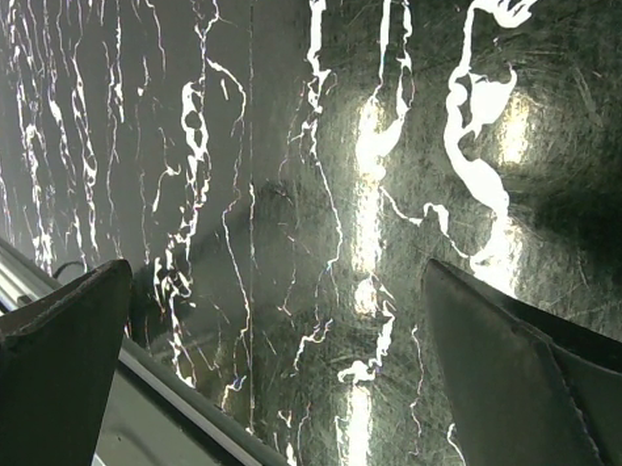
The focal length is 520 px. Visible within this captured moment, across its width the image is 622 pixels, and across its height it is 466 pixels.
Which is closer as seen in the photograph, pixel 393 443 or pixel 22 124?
pixel 393 443

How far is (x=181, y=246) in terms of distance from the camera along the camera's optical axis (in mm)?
324

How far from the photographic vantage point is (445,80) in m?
0.18

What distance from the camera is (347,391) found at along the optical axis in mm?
244

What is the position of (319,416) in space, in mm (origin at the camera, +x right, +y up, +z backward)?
(4, -91, -262)

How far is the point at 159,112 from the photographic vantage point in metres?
0.31

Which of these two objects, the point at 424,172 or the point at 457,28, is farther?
the point at 424,172

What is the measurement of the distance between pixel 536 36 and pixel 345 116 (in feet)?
0.26

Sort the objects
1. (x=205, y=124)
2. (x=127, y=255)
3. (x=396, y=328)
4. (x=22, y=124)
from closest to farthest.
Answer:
(x=396, y=328)
(x=205, y=124)
(x=127, y=255)
(x=22, y=124)

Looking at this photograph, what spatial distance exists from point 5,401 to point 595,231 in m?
0.15

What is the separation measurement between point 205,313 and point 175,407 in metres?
0.11

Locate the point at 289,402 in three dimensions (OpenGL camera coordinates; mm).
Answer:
(-12, -90, -277)

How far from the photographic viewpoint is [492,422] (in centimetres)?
10.7

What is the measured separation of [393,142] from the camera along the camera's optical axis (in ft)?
0.65

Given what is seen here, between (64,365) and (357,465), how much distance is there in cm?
18.2

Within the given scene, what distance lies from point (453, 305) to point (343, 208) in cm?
9.9

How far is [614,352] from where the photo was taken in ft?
0.28

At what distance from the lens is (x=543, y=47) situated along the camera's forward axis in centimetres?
15.3

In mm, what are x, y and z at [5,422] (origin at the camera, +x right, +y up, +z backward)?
(-50, -31, -82)

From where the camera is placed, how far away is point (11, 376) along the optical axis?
3.26 inches

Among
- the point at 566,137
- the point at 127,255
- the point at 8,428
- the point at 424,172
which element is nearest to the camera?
the point at 8,428

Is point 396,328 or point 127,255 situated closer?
point 396,328
